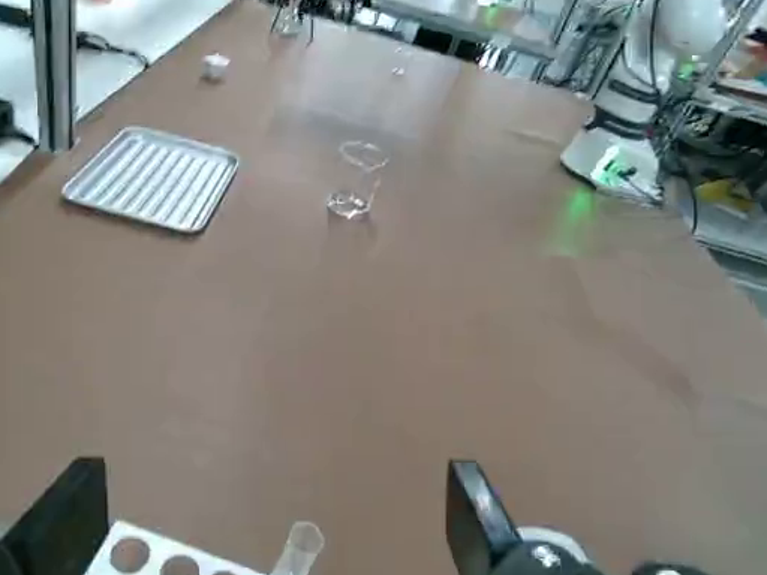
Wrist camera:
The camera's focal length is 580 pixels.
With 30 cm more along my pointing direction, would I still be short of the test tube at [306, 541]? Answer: no
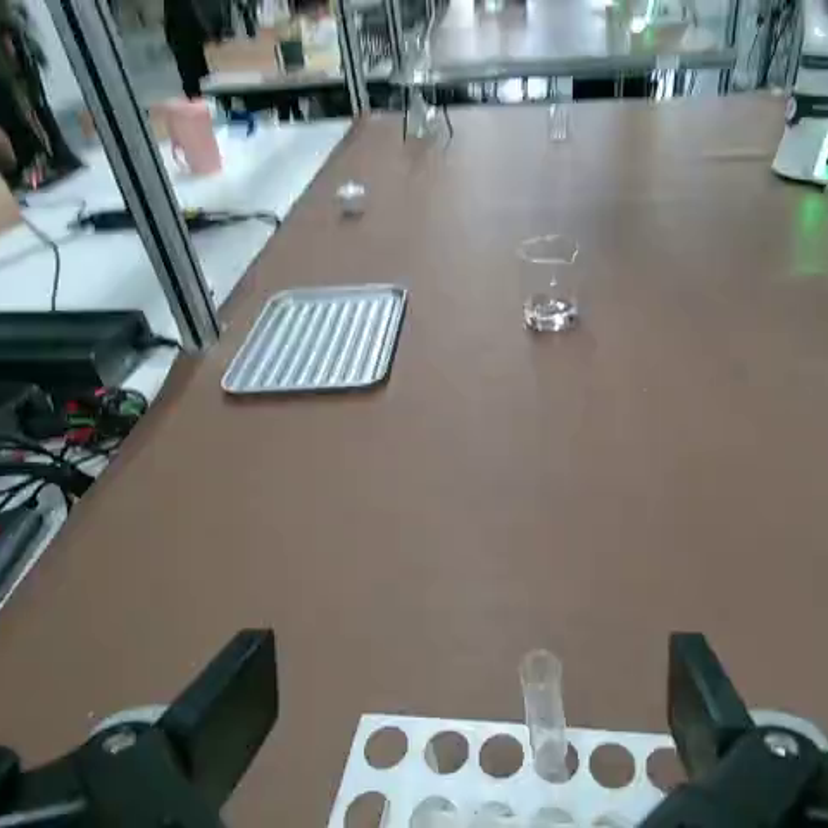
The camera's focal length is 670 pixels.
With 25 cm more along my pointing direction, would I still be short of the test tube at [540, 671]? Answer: no
